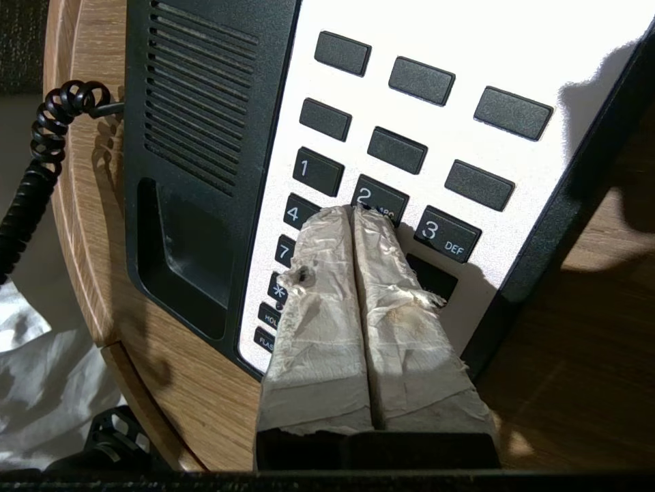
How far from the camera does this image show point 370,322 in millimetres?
83

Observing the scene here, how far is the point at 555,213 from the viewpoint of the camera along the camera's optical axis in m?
0.096

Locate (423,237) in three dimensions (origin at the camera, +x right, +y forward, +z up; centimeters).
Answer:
(2.4, 11.3, 0.2)

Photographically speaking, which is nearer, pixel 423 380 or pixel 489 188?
pixel 423 380

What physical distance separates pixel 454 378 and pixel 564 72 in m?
0.062

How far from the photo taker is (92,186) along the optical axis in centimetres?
24.4

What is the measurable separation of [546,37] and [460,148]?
26mm

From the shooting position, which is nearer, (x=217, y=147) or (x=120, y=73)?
(x=217, y=147)

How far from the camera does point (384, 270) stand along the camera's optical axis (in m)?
0.094

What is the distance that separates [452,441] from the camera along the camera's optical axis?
64 millimetres

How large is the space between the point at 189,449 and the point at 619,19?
28.1 cm

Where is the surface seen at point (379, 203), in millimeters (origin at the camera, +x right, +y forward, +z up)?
(13, 115, 11)

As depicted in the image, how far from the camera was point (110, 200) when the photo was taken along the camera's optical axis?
24.1 centimetres

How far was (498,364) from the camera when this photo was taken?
15.7 centimetres

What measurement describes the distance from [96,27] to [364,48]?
17.6 centimetres

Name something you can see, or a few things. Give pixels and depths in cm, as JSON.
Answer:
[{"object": "cradle", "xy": [187, 252], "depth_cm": 18.6}]

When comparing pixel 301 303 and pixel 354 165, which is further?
pixel 354 165

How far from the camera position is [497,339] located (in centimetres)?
11.4
